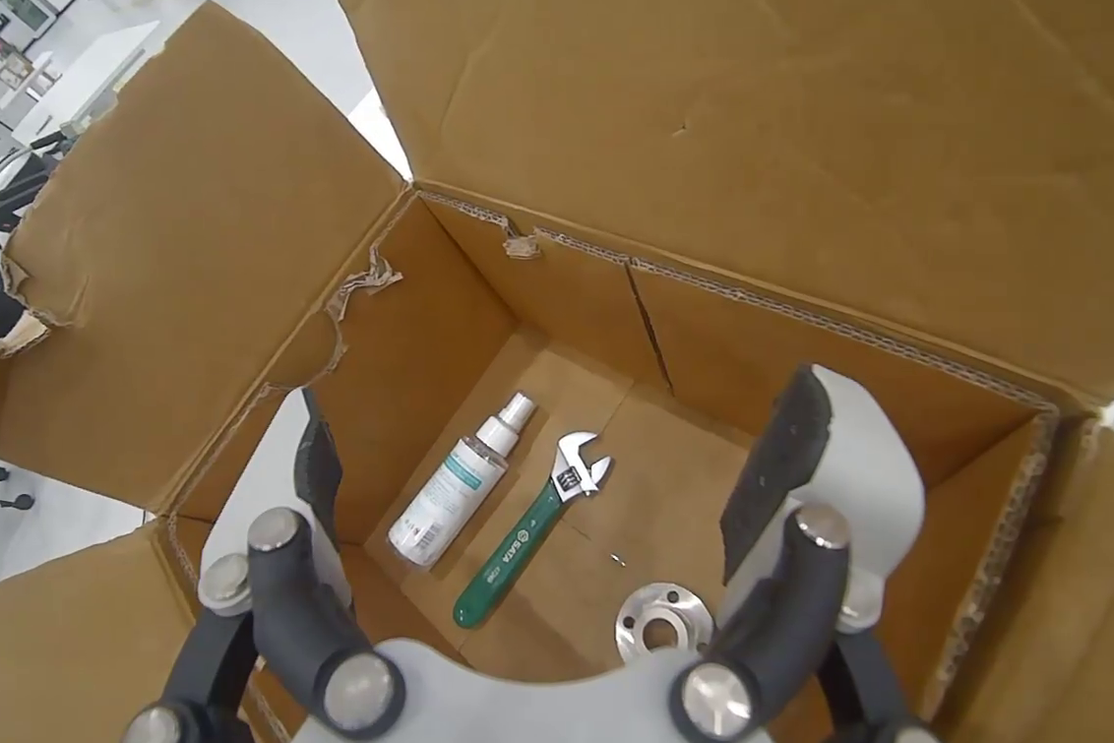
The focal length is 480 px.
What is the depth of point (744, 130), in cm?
13.2
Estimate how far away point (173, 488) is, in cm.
24.1
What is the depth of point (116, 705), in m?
0.17
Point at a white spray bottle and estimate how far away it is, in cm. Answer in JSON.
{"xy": [464, 480], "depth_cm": 31.8}
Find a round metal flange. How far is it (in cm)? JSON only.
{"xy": [658, 623], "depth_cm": 26.0}
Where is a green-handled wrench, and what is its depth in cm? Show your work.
Pixel: (527, 539)
Edge pixels: (475, 628), (598, 435)
Apparent span = √((598 - 475)² + (628 - 435)²) = 229 px
Real span ≈ 15.2 cm
Distance from the camera = focal length · real span / apparent span = 480 · 15.2 / 229 = 31.9 cm
